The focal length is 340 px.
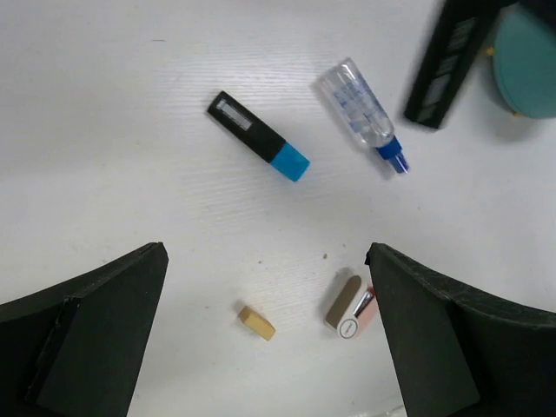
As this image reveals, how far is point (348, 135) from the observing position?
1.157ft

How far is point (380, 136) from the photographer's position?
1.113ft

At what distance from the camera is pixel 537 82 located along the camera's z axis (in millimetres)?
360

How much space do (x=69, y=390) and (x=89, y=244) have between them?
0.226m

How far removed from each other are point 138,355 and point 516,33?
0.460 metres

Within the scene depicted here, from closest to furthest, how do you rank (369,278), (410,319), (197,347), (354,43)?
1. (410,319)
2. (197,347)
3. (354,43)
4. (369,278)

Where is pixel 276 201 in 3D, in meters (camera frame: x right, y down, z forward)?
(-0.004, -0.011, 0.333)

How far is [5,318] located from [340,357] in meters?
0.357

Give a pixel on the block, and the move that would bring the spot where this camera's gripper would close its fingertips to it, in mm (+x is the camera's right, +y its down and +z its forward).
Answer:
(258, 322), offset (-15, 86, 167)

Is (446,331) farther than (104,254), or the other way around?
(104,254)

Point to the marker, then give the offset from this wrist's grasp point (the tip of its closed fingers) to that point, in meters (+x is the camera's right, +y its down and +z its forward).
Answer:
(258, 135), offset (-0.014, -0.086, 0.156)

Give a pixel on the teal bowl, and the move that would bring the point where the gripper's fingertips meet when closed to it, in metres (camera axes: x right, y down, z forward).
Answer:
(532, 61), offset (0.270, -0.176, 0.204)

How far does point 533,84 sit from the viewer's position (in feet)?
1.195

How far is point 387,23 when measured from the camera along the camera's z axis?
356 millimetres

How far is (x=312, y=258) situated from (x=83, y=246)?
0.209 meters

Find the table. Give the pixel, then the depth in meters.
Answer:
(114, 122), 0.279 meters

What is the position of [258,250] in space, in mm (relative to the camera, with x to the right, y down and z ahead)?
(-21, 36, 331)

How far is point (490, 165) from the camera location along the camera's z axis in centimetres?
42.3

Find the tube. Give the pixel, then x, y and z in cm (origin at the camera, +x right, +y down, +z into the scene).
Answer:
[360, 112], at (7.9, -9.9, 33.1)

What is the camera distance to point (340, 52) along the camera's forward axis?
0.341 metres

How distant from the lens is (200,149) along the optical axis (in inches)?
11.96

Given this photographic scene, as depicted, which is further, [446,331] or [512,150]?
[512,150]
